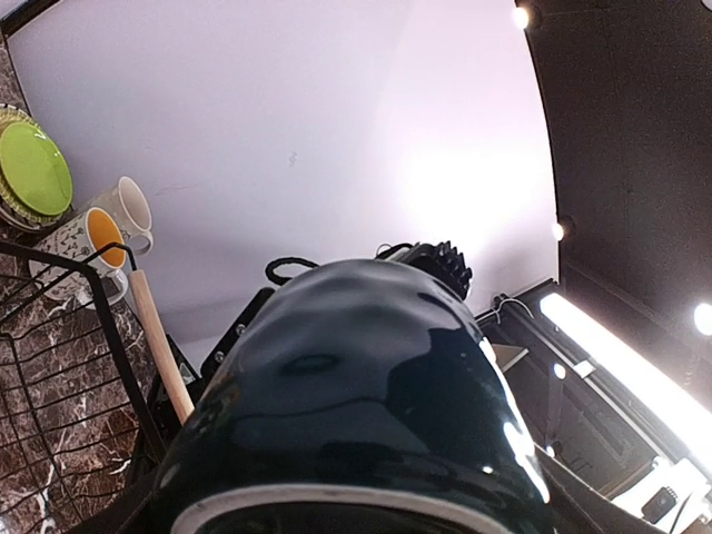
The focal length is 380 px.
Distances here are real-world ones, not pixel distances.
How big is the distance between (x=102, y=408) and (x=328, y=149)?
0.563 meters

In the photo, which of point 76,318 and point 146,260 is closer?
point 76,318

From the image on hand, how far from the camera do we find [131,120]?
568 millimetres

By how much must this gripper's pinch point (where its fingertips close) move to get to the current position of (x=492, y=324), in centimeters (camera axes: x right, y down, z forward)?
(36.2, 8.5, 81.0)

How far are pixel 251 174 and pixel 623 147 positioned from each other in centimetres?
251.6

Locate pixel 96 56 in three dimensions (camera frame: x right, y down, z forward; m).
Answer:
(-0.446, -0.378, 0.505)

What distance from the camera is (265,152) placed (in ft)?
2.122

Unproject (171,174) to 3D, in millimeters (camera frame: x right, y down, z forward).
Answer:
(-313, -169, 622)

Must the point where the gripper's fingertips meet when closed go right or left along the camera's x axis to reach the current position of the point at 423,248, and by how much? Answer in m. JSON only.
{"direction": "right", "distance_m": 0.035}

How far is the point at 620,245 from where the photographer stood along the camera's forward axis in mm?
2294

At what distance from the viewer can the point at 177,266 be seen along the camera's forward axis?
68.8cm

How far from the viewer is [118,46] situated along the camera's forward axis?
1.670 ft

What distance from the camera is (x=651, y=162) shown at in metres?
1.819

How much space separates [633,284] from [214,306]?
2812 millimetres

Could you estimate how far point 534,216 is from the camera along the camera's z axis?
81.8 cm

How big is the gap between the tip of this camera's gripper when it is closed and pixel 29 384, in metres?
0.404

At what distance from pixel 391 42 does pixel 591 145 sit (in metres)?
2.395

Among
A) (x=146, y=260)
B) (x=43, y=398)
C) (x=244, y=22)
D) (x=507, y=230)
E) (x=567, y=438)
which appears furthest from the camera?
(x=567, y=438)

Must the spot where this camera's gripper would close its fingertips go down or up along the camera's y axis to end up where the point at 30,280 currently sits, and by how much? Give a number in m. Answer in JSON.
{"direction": "up", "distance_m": 0.039}

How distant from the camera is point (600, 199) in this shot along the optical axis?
2.352 metres

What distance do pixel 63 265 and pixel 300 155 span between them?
1.527 feet

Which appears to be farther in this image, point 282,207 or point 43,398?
point 282,207

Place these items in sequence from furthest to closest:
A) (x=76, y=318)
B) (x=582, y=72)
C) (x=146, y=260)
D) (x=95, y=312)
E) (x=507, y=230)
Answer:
(x=582, y=72) > (x=507, y=230) > (x=146, y=260) > (x=95, y=312) > (x=76, y=318)

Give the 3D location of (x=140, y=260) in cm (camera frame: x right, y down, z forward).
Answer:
(-39.8, -1.5, 66.6)

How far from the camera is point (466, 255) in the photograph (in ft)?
2.676

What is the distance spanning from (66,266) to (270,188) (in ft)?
1.414

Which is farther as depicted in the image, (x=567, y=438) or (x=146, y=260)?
(x=567, y=438)
